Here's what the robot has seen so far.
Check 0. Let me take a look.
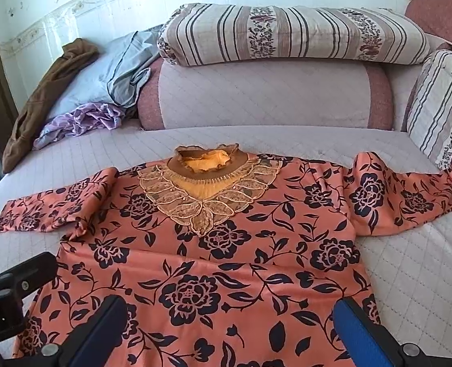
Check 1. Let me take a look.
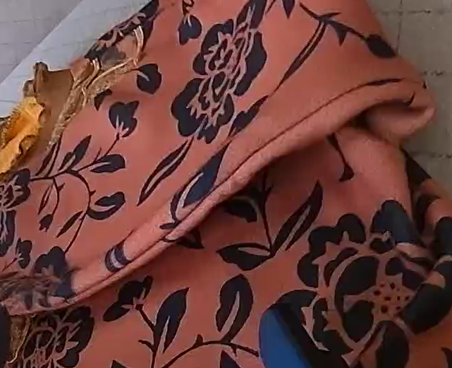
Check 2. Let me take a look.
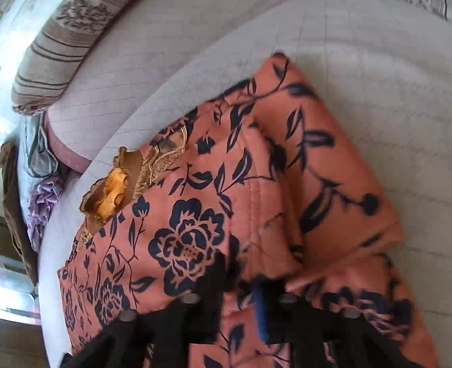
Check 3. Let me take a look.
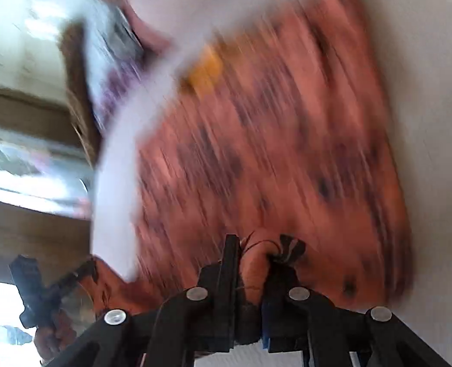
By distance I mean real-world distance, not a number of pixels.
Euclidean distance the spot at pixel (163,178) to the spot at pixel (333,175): 12.1 inches.
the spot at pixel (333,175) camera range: 8.2 inches.
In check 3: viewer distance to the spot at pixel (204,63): 16.5 inches.
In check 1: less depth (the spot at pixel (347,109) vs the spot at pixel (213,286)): The spot at pixel (347,109).
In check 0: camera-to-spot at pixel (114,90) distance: 26.8 inches.
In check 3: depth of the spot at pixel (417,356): 1.8 inches.
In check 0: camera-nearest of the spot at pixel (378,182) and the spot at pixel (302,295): The spot at pixel (302,295).
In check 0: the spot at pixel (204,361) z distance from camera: 8.1 inches.
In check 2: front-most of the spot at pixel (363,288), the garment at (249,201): The spot at pixel (363,288).
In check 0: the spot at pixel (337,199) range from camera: 15.7 inches.
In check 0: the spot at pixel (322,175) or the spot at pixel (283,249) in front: The spot at pixel (283,249).
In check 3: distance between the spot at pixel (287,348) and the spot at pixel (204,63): 17.1 inches.
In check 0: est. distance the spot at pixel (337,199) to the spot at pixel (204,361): 12.9 inches.
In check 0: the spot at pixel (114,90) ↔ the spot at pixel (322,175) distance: 25.1 inches.
